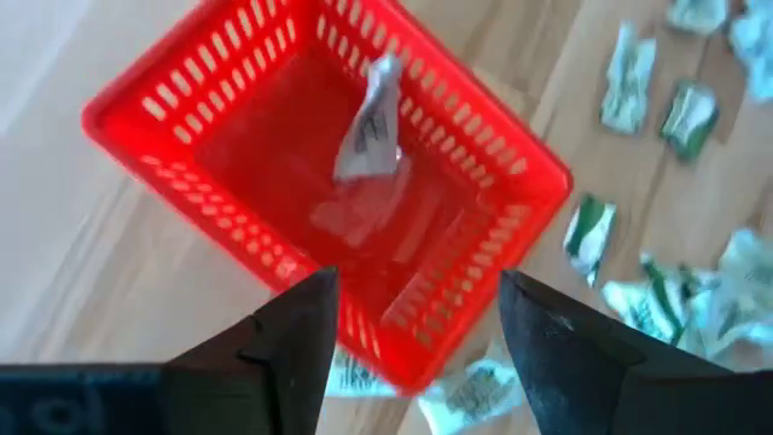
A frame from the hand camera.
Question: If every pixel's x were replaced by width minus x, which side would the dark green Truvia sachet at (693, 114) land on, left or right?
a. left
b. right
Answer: a

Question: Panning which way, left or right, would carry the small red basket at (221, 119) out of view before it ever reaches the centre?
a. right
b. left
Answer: a

